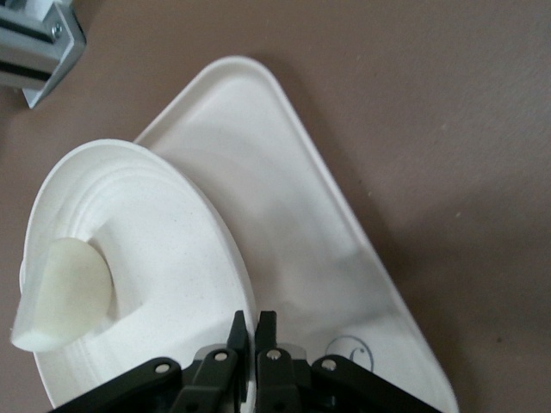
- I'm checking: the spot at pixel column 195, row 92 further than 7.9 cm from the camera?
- yes
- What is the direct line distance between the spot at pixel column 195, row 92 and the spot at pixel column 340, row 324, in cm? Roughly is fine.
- 15 cm or so.
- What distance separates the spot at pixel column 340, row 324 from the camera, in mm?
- Looks like 160 mm.
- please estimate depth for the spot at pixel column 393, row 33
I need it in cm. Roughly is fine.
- Estimated at 14 cm.
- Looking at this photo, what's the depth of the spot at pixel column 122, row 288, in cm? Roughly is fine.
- The camera is 21 cm from the spot at pixel column 122, row 288.
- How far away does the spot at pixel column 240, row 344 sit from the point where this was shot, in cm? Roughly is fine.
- 13 cm from the camera.
